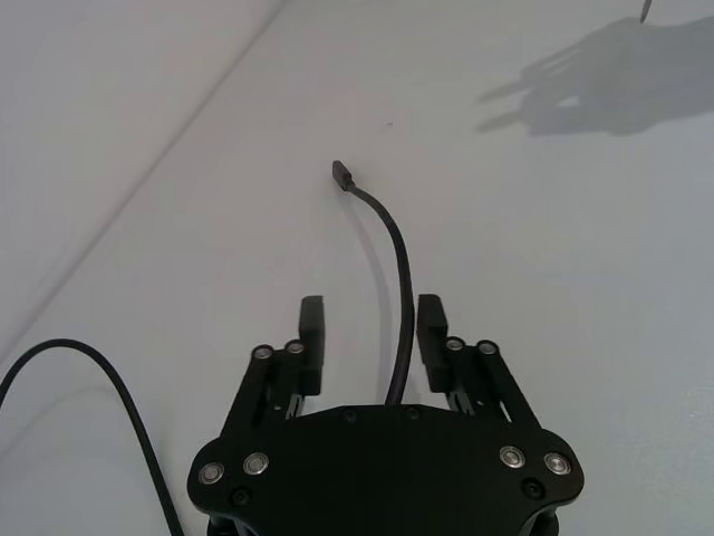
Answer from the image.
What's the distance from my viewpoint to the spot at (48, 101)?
15.9 in.

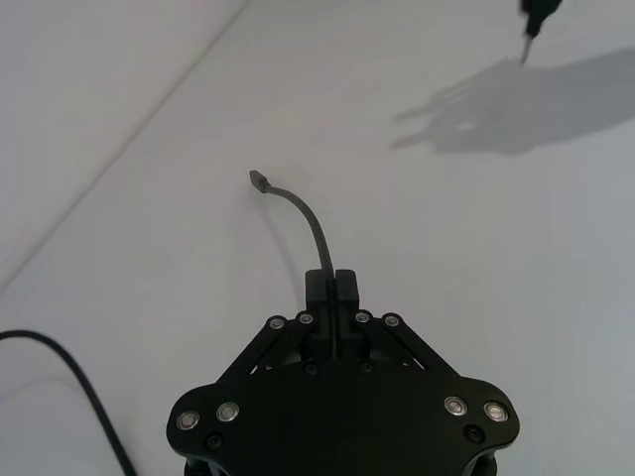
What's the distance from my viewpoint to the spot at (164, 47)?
22.7 in.

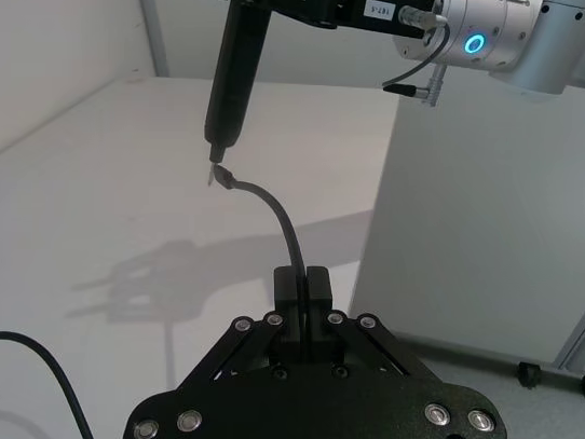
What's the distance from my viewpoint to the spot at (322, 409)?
4.1 in.

